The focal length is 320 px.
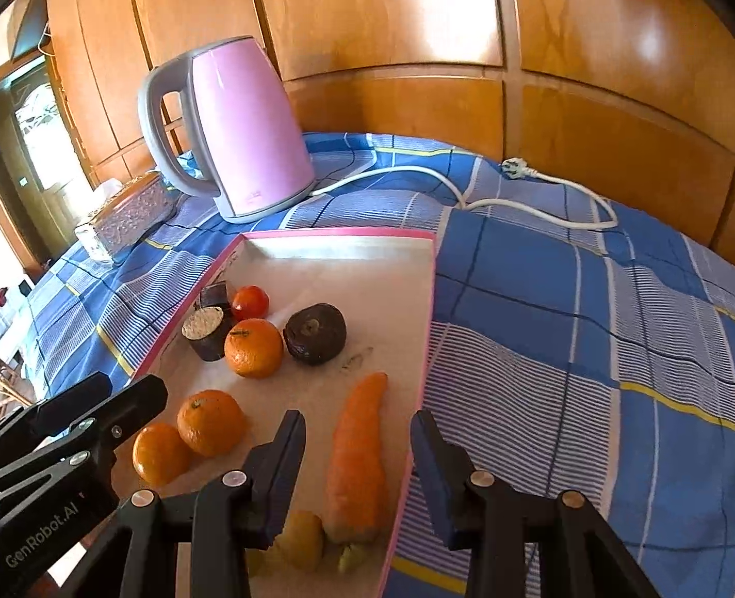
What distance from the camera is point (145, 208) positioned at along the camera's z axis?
438mm

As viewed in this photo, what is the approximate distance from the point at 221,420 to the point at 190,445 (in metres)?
0.026

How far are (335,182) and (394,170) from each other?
0.272 ft

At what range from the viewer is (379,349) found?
20.6 centimetres

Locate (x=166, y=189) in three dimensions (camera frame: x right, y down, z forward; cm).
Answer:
(-36.2, -21.2, 47.4)

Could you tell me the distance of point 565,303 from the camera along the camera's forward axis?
0.222 m

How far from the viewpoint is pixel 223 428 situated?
5.93 inches

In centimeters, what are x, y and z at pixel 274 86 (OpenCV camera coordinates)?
(-10.7, -25.9, 30.8)

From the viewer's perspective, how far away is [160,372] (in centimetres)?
19.6

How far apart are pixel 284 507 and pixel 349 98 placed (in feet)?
1.745

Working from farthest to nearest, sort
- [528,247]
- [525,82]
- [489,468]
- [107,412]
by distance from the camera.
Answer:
1. [525,82]
2. [528,247]
3. [489,468]
4. [107,412]

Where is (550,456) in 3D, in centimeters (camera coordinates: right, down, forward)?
(10.6, 8.6, 14.2)

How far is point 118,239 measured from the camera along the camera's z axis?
399 mm

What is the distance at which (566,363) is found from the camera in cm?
18.6

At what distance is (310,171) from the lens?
40.0 centimetres

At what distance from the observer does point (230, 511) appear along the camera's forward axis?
0.059 meters

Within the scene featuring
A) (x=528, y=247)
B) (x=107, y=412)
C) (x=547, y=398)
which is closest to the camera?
(x=107, y=412)

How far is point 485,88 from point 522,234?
0.244 m

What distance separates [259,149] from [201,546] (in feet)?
1.231

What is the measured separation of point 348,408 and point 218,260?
18.8cm

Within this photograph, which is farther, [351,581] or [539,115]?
[539,115]

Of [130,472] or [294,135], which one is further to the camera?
[294,135]

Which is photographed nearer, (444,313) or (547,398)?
(547,398)
